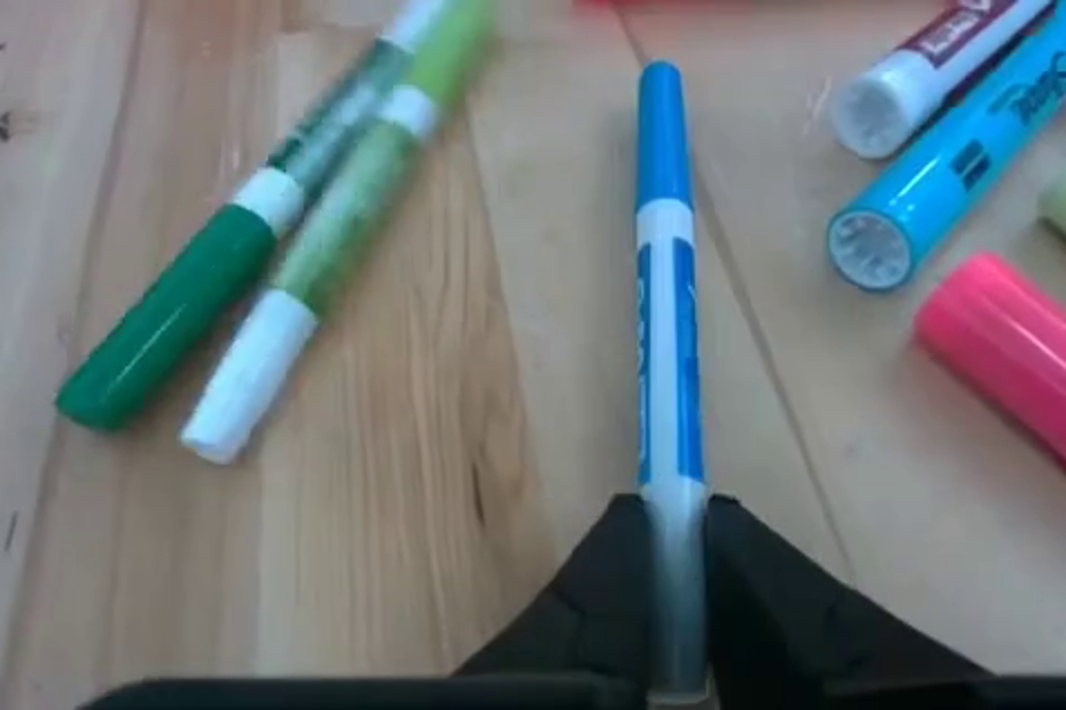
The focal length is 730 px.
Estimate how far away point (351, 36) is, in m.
0.163
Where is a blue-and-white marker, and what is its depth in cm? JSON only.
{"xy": [669, 432], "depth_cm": 10.2}
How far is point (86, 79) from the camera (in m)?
0.152
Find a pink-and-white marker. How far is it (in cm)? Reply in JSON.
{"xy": [892, 97], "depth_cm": 13.8}
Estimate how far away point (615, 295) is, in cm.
12.6
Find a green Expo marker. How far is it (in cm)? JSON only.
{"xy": [322, 257], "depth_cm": 12.4}
